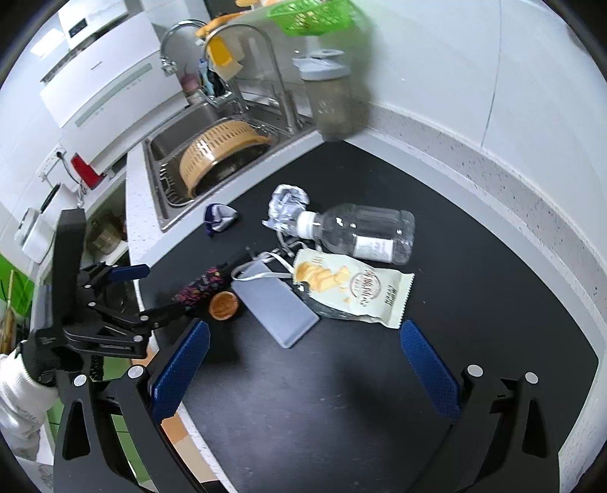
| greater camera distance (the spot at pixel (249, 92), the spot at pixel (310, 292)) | spot at pixel (249, 92) |
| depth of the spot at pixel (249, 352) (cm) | 24.0 |
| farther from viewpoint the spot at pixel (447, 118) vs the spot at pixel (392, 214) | spot at pixel (447, 118) |
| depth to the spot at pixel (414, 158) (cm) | 34.6 |
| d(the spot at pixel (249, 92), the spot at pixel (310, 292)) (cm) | 81.8 |
